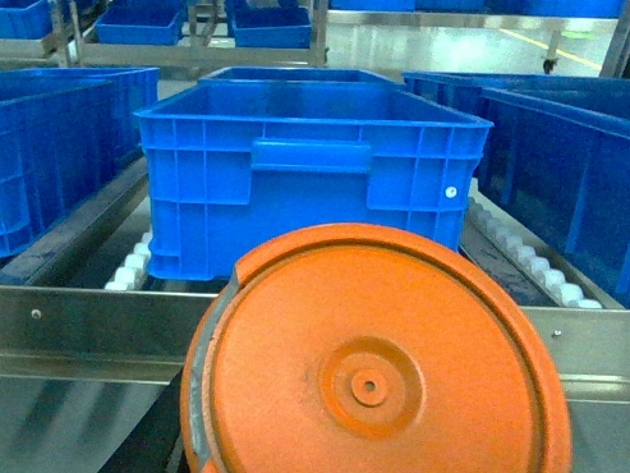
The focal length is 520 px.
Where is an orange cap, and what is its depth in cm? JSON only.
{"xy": [372, 396], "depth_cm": 6.4}
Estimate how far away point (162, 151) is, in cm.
45.9
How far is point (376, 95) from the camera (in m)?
0.835
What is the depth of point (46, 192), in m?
0.618
